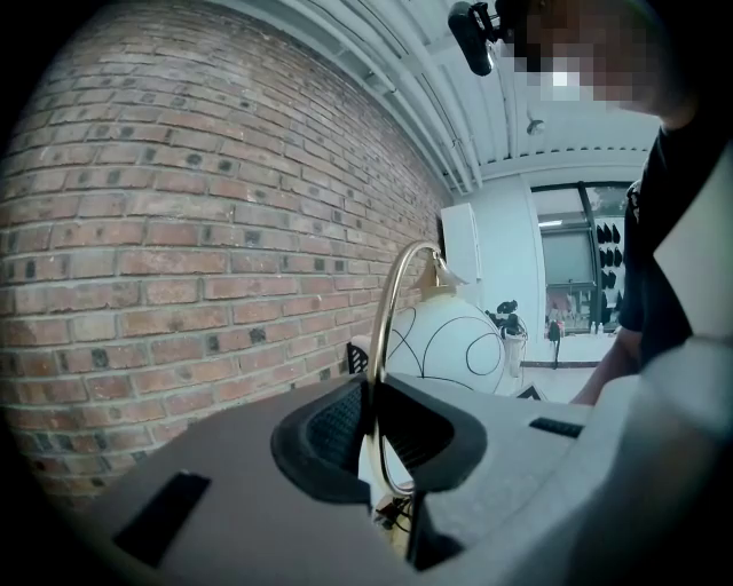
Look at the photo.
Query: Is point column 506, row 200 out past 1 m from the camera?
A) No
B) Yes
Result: B
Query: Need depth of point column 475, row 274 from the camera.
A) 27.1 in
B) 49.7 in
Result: B
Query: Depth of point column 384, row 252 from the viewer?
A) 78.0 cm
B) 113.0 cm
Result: A
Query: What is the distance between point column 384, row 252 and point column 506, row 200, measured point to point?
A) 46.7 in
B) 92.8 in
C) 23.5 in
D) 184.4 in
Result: B
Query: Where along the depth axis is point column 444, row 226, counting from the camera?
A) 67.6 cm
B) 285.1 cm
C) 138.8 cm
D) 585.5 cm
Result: C
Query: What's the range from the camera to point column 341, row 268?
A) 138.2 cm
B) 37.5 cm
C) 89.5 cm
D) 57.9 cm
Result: D
